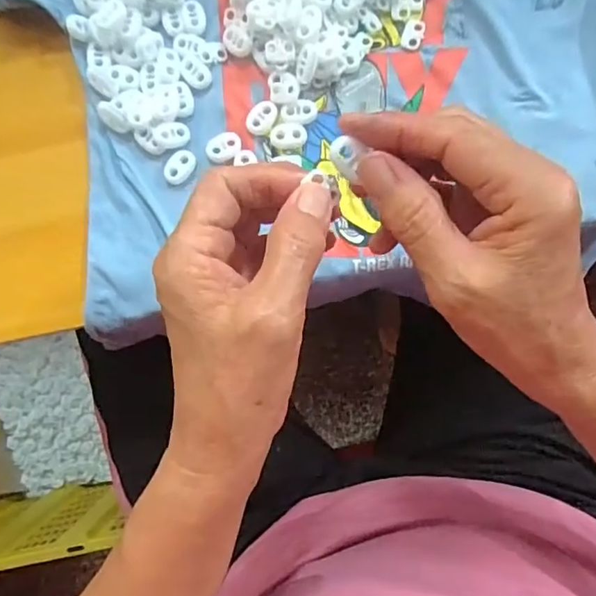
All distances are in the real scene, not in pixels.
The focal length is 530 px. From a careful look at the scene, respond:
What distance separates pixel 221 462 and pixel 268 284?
73mm

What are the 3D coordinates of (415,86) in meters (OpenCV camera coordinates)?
(0.074, -0.133, 0.334)

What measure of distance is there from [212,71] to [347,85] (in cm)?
8.6

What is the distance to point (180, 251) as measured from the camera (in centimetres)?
21.2

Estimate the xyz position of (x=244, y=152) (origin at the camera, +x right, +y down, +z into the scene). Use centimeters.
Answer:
(-3.3, -9.1, 33.3)

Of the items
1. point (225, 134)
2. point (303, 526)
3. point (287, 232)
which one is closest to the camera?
point (287, 232)

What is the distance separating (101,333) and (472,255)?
0.766 ft

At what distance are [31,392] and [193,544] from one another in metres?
0.697

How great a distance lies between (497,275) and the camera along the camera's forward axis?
202mm

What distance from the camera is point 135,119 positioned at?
12.94 inches

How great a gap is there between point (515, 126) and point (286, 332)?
22.0cm

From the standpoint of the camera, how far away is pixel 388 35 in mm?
337

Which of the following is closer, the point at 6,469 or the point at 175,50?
the point at 175,50

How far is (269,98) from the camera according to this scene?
33.4cm

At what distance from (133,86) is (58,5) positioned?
0.068 m

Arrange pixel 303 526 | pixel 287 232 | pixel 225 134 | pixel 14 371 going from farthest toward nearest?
pixel 14 371
pixel 303 526
pixel 225 134
pixel 287 232

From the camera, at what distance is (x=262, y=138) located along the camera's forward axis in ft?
1.104

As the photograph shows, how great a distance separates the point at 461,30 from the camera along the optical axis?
1.097 feet

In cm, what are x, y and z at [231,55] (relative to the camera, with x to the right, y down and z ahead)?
(-4.3, -15.6, 34.0)

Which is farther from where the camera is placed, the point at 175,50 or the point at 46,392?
the point at 46,392

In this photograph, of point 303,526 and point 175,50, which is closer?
point 175,50

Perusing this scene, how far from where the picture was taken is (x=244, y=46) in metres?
0.334

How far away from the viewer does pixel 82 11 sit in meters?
0.338
